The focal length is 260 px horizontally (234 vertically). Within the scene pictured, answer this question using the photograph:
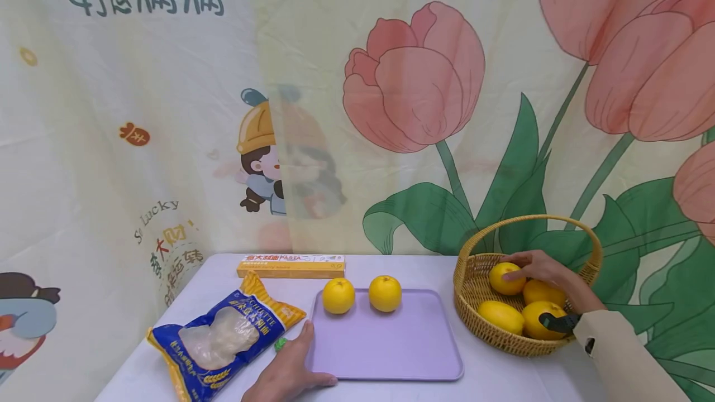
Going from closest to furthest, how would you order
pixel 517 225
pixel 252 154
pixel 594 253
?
pixel 594 253 → pixel 252 154 → pixel 517 225

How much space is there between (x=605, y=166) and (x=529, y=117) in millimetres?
230

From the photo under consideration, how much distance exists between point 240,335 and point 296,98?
0.53 metres

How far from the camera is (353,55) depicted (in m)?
0.50

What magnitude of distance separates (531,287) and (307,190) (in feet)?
1.89

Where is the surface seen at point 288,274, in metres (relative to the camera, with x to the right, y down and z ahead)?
(-0.187, 0.216, 0.697)

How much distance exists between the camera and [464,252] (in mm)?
520

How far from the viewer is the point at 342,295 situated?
0.56m

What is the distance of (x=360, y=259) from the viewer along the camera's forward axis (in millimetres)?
760

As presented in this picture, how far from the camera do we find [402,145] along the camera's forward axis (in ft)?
1.98

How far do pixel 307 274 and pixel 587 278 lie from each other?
61.3 cm

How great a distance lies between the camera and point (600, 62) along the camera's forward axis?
532 millimetres

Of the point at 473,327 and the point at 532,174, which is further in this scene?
the point at 532,174

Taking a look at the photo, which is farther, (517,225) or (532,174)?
(517,225)

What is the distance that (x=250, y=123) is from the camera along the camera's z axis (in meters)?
0.59

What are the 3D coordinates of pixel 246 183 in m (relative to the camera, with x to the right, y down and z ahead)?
(-0.287, -0.052, 0.671)

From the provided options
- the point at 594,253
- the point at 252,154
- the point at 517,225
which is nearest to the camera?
the point at 594,253

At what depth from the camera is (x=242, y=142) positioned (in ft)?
2.01

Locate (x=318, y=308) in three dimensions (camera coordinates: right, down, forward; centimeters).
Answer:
(-9.3, 27.6, 60.9)

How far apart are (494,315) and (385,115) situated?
49.9 cm

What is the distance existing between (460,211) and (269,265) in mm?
539

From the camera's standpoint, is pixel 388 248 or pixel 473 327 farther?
pixel 388 248

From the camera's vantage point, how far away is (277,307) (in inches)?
21.97
